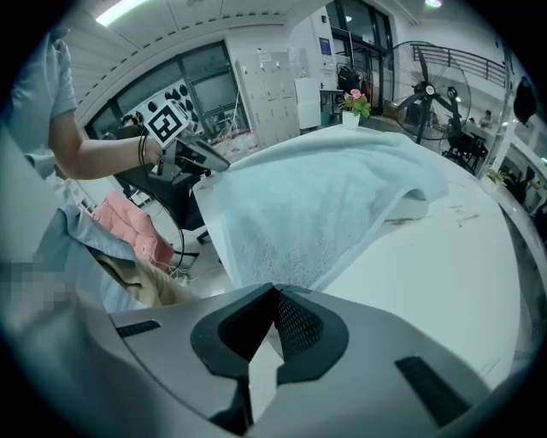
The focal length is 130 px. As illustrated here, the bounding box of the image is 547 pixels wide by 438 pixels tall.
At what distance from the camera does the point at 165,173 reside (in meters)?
0.23

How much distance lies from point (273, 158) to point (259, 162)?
3.7cm

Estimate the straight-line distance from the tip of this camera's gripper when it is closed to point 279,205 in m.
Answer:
0.11

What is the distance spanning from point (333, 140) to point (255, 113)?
93.11 inches

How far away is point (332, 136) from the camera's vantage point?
0.37m

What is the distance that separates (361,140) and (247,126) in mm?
3056

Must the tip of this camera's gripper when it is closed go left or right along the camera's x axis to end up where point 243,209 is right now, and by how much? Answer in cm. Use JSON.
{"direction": "left", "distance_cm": 4.1}

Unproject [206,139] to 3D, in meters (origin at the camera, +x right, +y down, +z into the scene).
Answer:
(-1.506, -1.813, 2.396)

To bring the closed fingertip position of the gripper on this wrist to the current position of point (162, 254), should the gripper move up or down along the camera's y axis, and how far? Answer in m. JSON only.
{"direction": "down", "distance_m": 0.189}

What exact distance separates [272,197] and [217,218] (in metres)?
0.09

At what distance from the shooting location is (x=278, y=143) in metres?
2.43

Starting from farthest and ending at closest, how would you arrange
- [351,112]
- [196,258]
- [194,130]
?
1. [196,258]
2. [351,112]
3. [194,130]

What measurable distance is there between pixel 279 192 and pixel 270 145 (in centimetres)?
266.8

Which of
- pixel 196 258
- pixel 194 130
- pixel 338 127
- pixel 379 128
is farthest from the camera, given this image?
pixel 379 128

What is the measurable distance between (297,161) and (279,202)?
138 millimetres

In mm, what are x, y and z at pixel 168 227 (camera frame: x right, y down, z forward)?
(-1424, 76, 1461)

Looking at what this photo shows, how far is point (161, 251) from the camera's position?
0.76m

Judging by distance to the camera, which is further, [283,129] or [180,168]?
[283,129]

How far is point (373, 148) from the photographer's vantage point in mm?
275

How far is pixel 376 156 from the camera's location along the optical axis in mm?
238

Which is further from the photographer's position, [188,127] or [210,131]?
[210,131]

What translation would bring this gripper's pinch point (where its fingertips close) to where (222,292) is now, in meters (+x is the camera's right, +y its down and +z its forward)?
(-0.376, 0.471, 0.746)

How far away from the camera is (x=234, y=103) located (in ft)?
6.91

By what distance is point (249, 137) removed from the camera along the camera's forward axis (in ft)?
7.19

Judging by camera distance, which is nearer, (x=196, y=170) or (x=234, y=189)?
(x=234, y=189)

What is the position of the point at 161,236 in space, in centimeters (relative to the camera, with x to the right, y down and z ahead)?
(-86.3, 11.5, 79.6)

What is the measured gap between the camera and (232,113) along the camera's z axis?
7.279 ft
